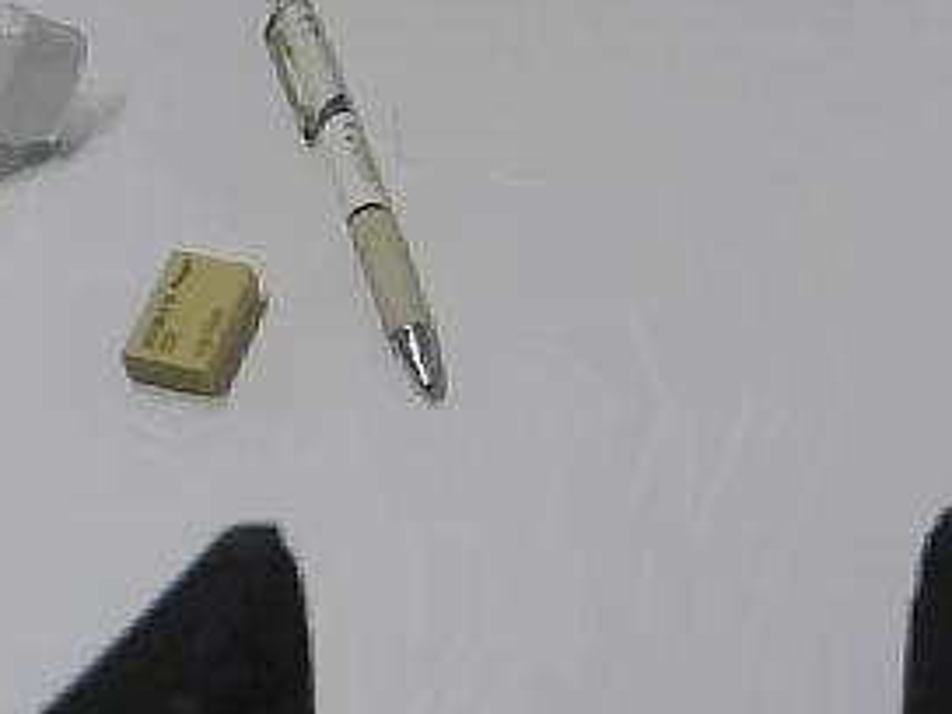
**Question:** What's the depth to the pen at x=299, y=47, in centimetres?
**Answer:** 46.2 centimetres

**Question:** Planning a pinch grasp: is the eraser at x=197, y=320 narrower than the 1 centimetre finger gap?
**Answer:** nope

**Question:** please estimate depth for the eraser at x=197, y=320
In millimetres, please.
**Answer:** 401 millimetres

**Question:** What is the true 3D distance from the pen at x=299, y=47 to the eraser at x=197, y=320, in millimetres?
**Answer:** 95 millimetres

